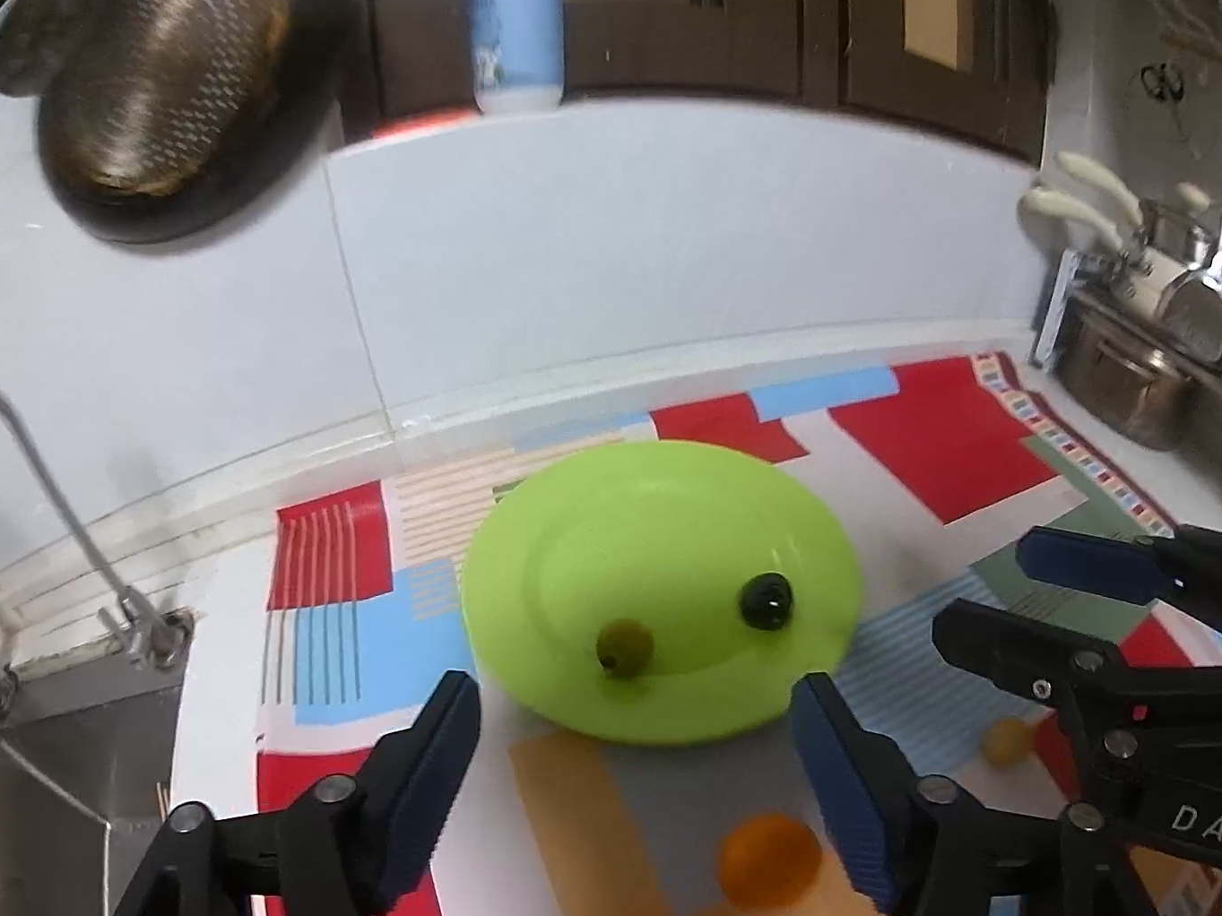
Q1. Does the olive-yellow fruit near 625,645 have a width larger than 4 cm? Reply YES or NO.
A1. NO

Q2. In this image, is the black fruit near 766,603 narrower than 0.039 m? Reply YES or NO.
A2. YES

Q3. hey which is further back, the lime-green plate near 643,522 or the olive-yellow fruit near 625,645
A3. the lime-green plate

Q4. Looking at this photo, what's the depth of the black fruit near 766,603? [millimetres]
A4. about 263 mm

